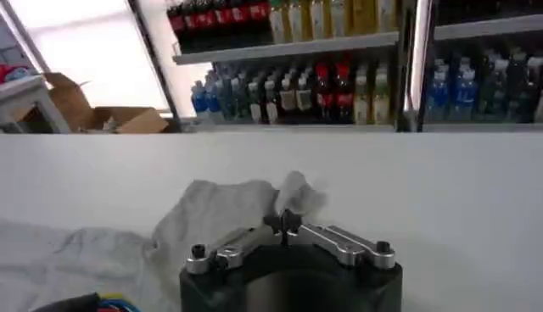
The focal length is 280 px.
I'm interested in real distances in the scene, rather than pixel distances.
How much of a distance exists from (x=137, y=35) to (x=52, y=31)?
82.6 cm

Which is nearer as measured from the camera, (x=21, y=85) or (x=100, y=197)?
(x=100, y=197)

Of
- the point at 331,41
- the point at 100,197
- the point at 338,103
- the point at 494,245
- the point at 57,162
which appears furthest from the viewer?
the point at 338,103

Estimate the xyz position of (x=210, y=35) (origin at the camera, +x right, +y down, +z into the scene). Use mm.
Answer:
(-256, -505, 1119)

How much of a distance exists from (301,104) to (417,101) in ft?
1.359

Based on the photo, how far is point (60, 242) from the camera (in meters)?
0.246

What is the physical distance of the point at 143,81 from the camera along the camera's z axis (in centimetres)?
218.5

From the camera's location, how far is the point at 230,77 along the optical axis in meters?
1.233

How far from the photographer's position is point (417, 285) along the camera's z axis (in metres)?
0.162

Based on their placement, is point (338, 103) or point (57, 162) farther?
point (338, 103)

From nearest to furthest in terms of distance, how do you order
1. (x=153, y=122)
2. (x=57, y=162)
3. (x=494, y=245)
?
(x=494, y=245) < (x=57, y=162) < (x=153, y=122)

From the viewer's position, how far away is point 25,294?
0.206 m

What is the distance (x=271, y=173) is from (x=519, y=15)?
2.990 feet

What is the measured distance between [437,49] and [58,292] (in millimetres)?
1227

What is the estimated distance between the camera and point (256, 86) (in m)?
1.161

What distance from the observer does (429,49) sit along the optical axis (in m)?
0.801

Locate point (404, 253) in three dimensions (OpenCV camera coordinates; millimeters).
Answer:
(84, 60, 180)

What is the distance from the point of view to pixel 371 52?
1.111 meters

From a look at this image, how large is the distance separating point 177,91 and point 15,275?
2039 mm

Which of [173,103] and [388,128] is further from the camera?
[173,103]

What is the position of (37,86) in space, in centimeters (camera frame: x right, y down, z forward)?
(-87.6, -27.5, 102.7)

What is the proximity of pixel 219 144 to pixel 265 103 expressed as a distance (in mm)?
879

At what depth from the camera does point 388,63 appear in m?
1.073
